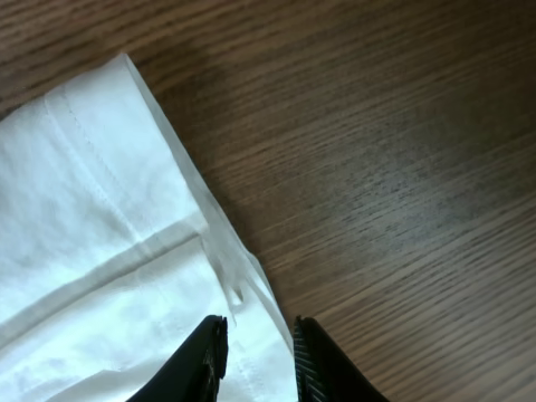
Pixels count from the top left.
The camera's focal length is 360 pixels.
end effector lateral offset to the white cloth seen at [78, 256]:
6.5 cm to the left
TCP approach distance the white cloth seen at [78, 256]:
3.7 cm
